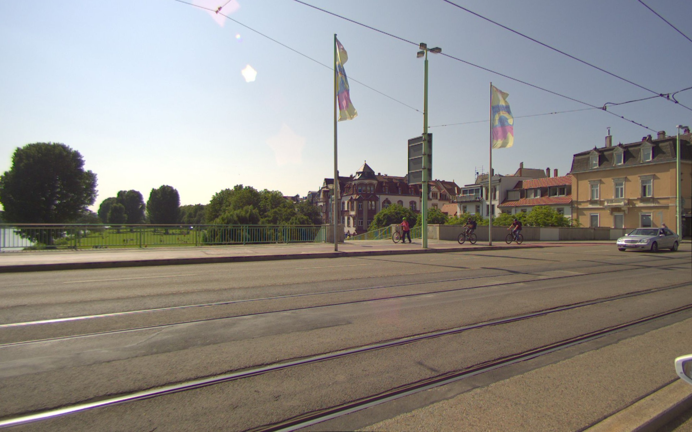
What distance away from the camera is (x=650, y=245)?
20.5 m

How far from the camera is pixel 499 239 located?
2547 cm

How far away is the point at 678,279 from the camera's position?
9.11 m

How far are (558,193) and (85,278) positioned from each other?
5520 centimetres

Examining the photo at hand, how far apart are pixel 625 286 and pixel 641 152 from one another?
43828mm

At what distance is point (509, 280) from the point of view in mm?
8507

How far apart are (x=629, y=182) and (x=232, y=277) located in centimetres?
4849

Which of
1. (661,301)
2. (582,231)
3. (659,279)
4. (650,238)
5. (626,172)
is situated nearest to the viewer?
(661,301)

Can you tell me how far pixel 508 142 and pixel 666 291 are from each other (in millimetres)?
16491

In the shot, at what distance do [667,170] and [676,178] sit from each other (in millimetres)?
4510

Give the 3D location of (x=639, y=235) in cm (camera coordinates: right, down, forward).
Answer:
(1703, 93, 2075)

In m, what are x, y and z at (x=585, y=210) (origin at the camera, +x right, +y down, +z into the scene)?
(30.66, -1.00, 45.97)

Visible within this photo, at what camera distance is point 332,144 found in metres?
16.7

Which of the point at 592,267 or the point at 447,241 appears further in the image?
the point at 447,241

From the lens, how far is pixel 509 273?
9.69 metres

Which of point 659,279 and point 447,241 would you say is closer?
point 659,279

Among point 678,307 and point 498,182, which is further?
point 498,182

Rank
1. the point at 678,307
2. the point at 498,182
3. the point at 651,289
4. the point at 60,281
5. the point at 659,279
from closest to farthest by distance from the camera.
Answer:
the point at 678,307 → the point at 651,289 → the point at 60,281 → the point at 659,279 → the point at 498,182

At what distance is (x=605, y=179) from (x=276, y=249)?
45.2 m

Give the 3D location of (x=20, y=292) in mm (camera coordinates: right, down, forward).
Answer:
(-6394, 1385, 6911)

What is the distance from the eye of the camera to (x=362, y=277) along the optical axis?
832cm

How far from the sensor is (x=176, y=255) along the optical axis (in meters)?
13.0

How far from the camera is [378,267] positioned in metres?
10.9
